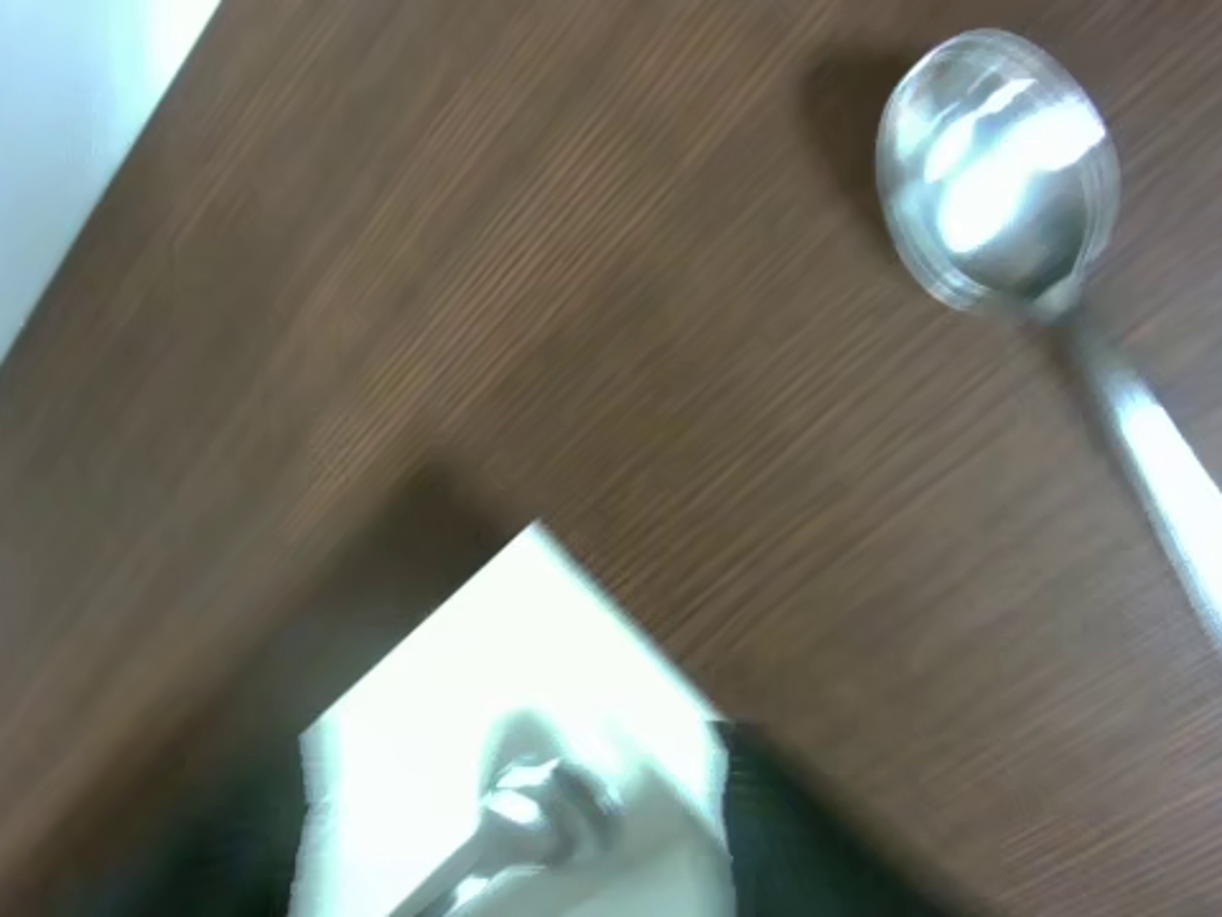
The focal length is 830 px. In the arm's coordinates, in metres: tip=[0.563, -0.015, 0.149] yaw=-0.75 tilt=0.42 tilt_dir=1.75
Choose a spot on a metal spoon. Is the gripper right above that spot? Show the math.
Metal spoon: at (996, 161)
Spot straight below the gripper: (685, 488)
Offset right in the image ≈ 0.069 m
Offset up in the image ≈ 0.085 m
Image right, in the arm's axes = (cos(yaw), sin(yaw)) = (cos(-0.75), sin(-0.75)) = (0.732, -0.682)
Image up, in the arm's axes = (-sin(yaw), cos(yaw)) = (0.682, 0.732)
Move = offset right * image right + offset up * image up = 0.069 * (0.732, -0.682) + 0.085 * (0.682, 0.732) = (0.108, 0.015) m
New position = tip + move = (0.563, -0.015) + (0.108, 0.015) = (0.671, 0.000) m
Distance to move = sqrt(0.108^2 + 0.015^2) = 0.109 m
Lined up (within 0.02 m)? 0.109 >= 0.02, so no
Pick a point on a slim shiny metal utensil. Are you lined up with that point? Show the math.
Slim shiny metal utensil: at (548, 813)
Spot straight below the gripper: (685, 488)
Offset right in the image ≈ -0.037 m
Offset up in the image ≈ -0.110 m
Image right, in the arm's axes = (cos(yaw), sin(yaw)) = (cos(-0.75), sin(-0.75)) = (0.732, -0.682)
Image up, in the arm's axes = (-sin(yaw), cos(yaw)) = (0.682, 0.732)
Move = offset right * image right + offset up * image up = -0.037 * (0.732, -0.682) + (-0.110) * (0.682, 0.732) = (-0.102, -0.055) m
New position = tip + move = (0.563, -0.015) + (-0.102, -0.055) = (0.461, -0.070) m
Distance to move = sqrt((-0.102)^2 + (-0.055)^2) = 0.116 m
Lined up (within 0.02 m)? 0.116 >= 0.02, so no
